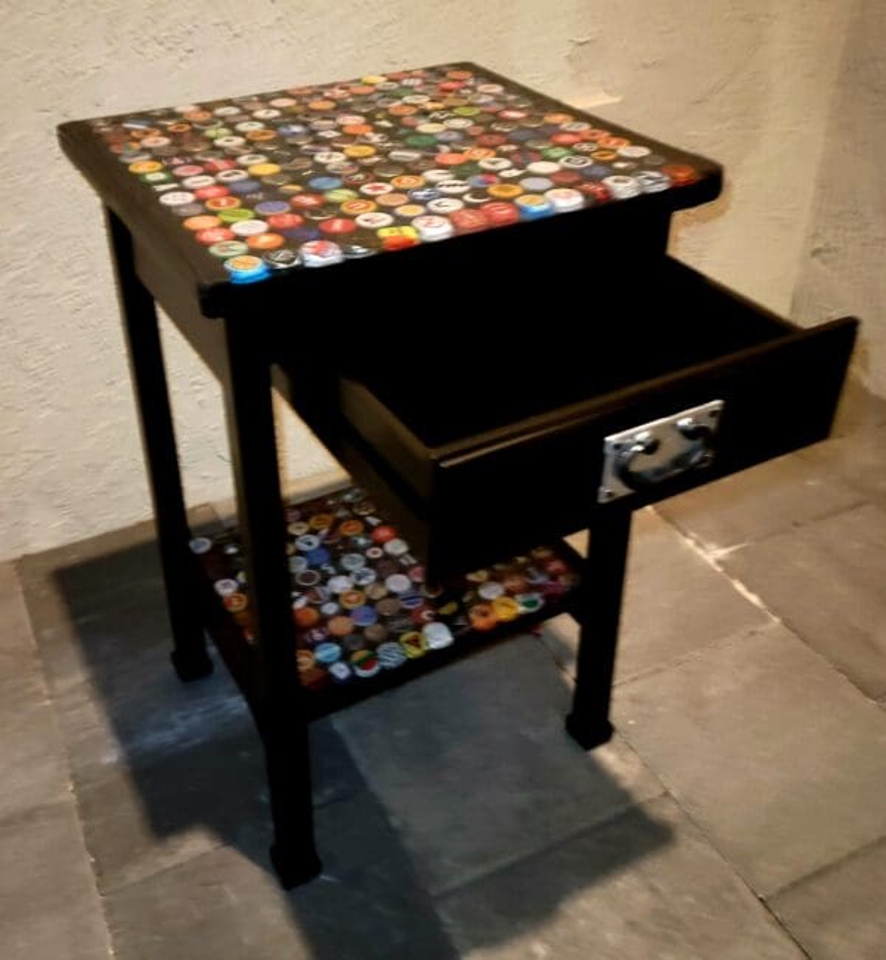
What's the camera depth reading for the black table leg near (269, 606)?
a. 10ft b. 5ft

b

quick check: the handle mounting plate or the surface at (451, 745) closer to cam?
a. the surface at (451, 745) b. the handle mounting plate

b

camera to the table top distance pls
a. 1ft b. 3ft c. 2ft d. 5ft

d

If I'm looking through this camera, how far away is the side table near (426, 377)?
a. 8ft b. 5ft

b

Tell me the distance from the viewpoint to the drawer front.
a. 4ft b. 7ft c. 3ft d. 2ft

a

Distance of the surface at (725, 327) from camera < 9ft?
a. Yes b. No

a

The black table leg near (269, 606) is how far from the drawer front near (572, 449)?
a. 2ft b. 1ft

b

